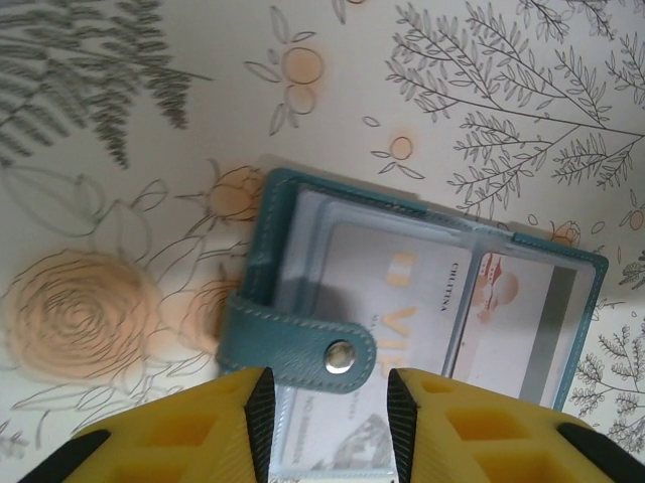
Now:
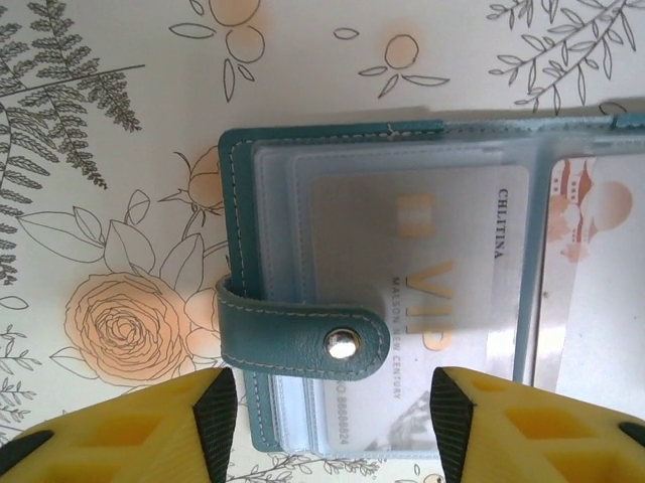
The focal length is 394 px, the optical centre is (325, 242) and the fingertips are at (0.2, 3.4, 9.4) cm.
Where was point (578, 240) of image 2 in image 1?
[488, 309]
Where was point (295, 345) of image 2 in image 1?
[300, 355]
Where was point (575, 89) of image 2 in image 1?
[488, 209]
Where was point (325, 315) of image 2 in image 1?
[331, 329]
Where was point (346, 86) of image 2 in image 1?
[359, 157]
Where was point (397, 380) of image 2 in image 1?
[354, 403]
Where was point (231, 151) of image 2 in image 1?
[279, 183]
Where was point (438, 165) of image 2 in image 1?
[422, 236]
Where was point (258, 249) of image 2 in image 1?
[278, 267]
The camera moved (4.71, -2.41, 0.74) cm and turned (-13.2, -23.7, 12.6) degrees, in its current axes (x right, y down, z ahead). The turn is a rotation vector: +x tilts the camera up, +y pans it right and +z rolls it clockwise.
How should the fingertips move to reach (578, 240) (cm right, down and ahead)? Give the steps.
Match in image 1: (488, 309)
Lens distortion: small
With the camera's turn undone = (488, 309) rotated by (13.2, 23.7, -12.6) degrees = (738, 152)
Disparity in x = 738 - 578 = 160 px
Pixels from centre = 738 - 325 = 413 px
Depth = (focal length * move right - pixels from centre * move ahead) / disparity = (394 * 4.71 - 413 * 0.74) / 160 = (1855.74 - 305.62) / 160 = 1550.12 / 160 = 9.7 cm
Right of the camera = (x - centre x) * depth / focal length = (578 - 325) * 9.7 / 394 = 6.2 cm
Down from the camera = (y - centre y) * depth / focal length = (240 - 242) * 9.7 / 394 = 0.0 cm
From the fingertips = (right, down, depth) - fingertips = (6.2, 0.0, 9.7) - (0.2, 3.4, 9.4) = (6.0, -3.4, 0.3) cm
Would closing now pinch that exact spot? no
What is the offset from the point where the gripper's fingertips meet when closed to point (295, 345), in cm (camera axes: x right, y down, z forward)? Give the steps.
Match in image 1: (300, 355)
Lens distortion: small
With the camera's turn undone = (300, 355) rotated by (13.2, 23.7, -12.6) degrees = (483, 250)
Disparity in x = 483 - 295 = 188 px
Pixels from centre = 483 - 325 = 158 px
Depth = (focal length * move right - pixels from centre * move ahead) / disparity = (394 * 4.71 - 158 * 0.74) / 188 = (1855.74 - 116.92) / 188 = 1738.82 / 188 = 9.2 cm
Right of the camera = (x - centre x) * depth / focal length = (295 - 325) * 9.2 / 394 = -0.7 cm
Down from the camera = (y - centre y) * depth / focal length = (345 - 242) * 9.2 / 394 = 2.4 cm
From the fingertips = (right, down, depth) - fingertips = (-0.7, 2.4, 9.2) - (0.2, 3.4, 9.4) = (-0.9, -1.0, -0.2) cm
Would closing now pinch that exact spot? yes
